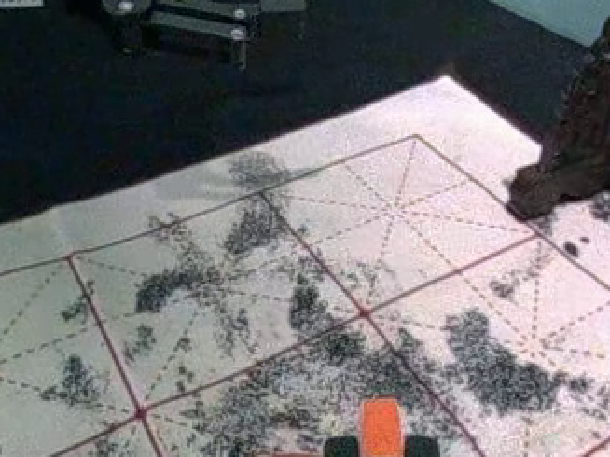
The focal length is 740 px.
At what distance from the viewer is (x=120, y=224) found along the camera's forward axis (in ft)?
1.187

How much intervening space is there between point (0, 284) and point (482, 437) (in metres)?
0.216

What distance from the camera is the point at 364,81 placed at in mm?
459

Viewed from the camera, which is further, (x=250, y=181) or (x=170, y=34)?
(x=250, y=181)

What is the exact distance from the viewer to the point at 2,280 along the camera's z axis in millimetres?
333

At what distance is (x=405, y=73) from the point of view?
0.463 meters

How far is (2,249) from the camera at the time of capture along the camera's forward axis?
1.149ft

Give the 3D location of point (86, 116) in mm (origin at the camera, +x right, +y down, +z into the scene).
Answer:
(-128, -66, 438)

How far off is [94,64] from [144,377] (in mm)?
267

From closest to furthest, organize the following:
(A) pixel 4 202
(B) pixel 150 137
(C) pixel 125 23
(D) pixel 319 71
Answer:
1. (C) pixel 125 23
2. (A) pixel 4 202
3. (B) pixel 150 137
4. (D) pixel 319 71

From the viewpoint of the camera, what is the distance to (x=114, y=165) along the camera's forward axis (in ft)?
1.312

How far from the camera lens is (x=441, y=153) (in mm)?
395

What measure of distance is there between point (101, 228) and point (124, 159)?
0.188 ft

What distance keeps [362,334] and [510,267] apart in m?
0.078

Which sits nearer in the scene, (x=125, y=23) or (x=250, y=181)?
(x=125, y=23)

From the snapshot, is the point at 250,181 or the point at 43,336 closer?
the point at 43,336

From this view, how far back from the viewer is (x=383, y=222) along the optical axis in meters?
0.354

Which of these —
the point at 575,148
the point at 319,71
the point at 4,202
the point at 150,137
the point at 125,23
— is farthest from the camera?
the point at 319,71

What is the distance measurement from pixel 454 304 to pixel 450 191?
79 mm

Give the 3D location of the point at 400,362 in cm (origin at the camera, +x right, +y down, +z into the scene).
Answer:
(3.8, 5.3, 29.0)

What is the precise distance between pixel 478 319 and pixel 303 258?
0.277 feet

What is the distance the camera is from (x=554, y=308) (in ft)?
1.007

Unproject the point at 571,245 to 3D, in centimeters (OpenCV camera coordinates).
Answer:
(12.4, 0.8, 33.6)
